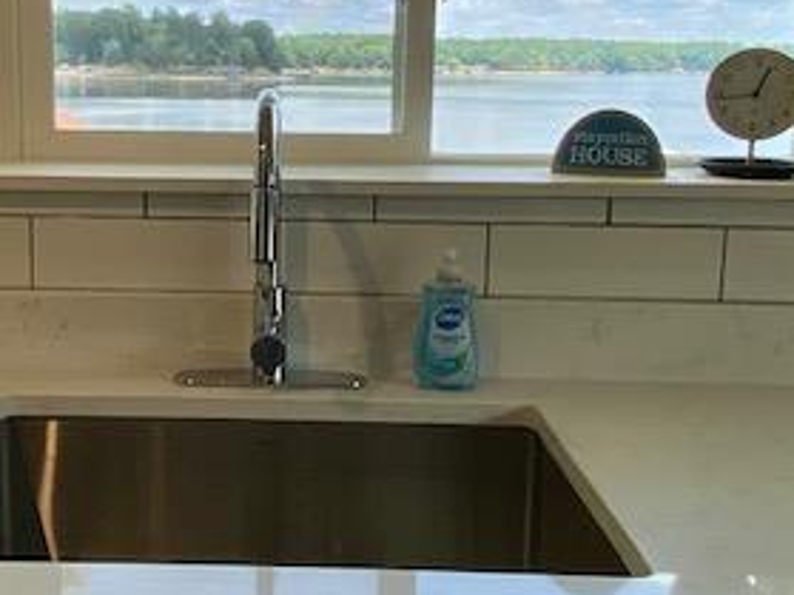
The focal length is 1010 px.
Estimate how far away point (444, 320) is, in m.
1.24
